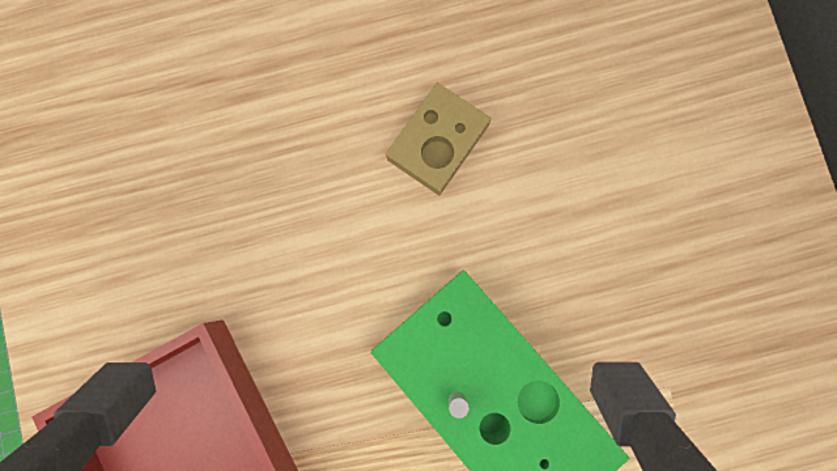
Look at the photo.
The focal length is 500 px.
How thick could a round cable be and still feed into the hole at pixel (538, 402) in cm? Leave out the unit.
3

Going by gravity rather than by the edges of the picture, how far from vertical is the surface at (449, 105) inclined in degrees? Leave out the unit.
90

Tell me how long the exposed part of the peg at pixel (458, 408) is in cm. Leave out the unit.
2

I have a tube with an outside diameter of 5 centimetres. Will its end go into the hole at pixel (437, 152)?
no

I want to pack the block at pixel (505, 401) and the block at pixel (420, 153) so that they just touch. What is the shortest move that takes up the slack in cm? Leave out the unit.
7

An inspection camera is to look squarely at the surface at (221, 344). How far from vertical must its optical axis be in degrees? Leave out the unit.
89

